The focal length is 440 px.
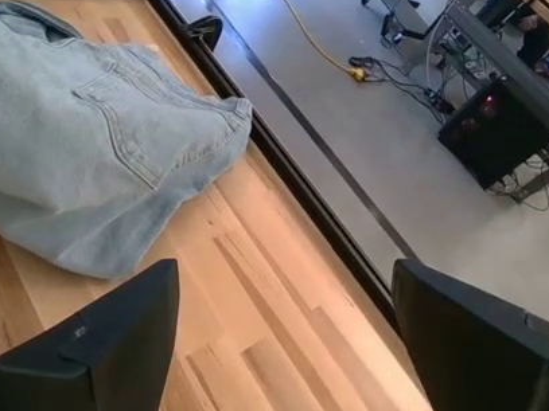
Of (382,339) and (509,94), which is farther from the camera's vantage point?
(509,94)

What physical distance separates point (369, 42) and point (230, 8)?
1.151m

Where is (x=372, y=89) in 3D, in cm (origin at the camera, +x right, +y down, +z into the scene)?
(61.8, -74.2, 280.5)

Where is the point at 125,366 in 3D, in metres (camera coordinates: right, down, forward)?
(-0.024, 0.026, 0.070)

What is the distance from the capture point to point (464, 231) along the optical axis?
2.371 meters

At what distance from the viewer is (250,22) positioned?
258.4 centimetres

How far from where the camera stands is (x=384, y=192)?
2226mm

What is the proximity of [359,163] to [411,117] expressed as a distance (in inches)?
31.12

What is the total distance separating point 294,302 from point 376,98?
2.507m

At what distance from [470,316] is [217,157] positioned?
390mm

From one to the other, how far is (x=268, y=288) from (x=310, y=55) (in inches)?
96.85

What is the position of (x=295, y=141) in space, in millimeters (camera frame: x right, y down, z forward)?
(98, -310, 2123)

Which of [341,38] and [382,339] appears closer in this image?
[382,339]

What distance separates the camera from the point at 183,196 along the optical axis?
41.9 cm

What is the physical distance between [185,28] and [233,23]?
2043 mm

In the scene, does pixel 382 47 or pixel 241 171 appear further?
pixel 382 47

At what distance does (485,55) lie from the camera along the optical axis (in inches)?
104.49

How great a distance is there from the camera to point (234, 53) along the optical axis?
231.9cm

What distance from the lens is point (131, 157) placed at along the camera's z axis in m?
0.345

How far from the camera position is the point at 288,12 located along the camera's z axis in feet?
9.476

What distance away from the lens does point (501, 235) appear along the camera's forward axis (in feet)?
8.300

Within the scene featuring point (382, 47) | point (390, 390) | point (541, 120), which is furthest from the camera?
point (382, 47)

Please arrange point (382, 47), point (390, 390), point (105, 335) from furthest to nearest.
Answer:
point (382, 47) > point (390, 390) > point (105, 335)
